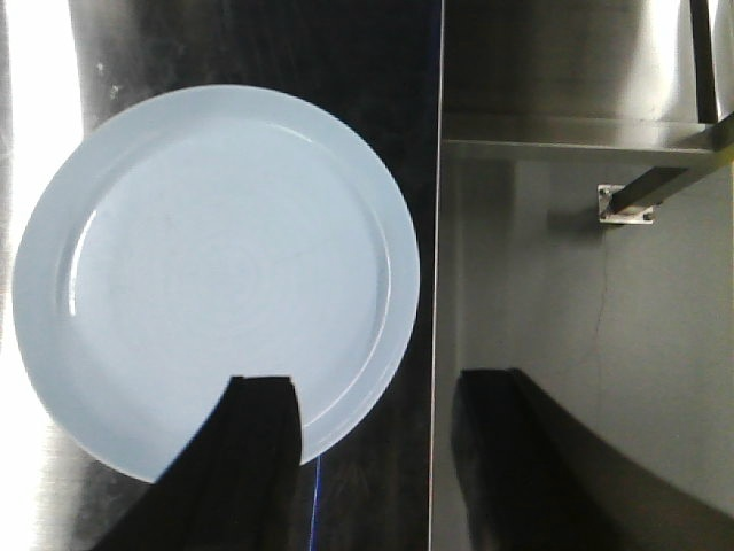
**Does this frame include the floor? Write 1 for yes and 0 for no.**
1

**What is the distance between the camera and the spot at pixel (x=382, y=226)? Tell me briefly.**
Estimated at 10.3 in.

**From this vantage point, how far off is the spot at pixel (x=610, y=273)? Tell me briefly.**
Estimated at 44.0 in.

